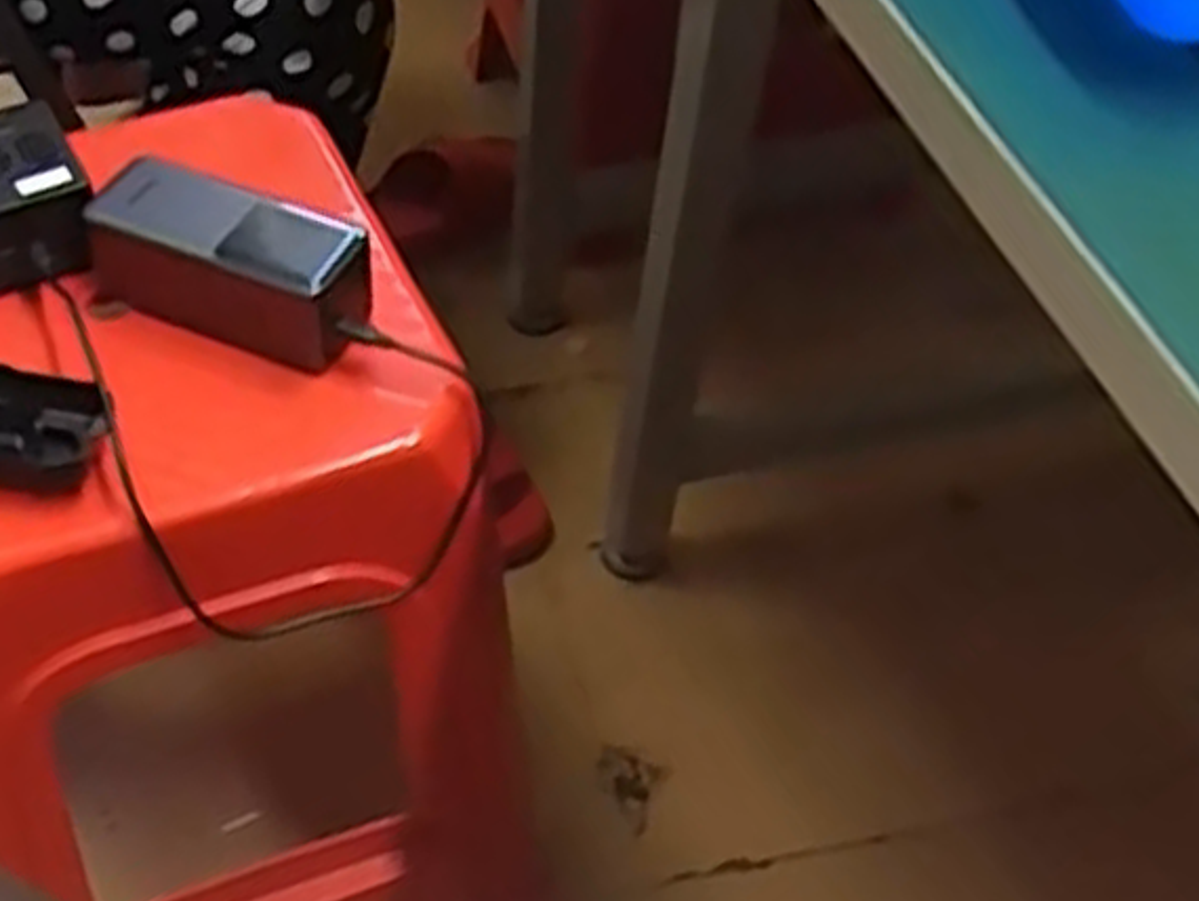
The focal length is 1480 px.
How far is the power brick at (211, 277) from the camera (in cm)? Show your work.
Edges: (85, 213), (370, 313)
Real size ≈ 14.2 cm
Size in the image = sqrt((370 - 85)^2 + (313 - 213)^2) = 302 px
Distance from the camera = focal length * real size / size in the image = 1480 * 14.2 / 302 = 69.6 cm
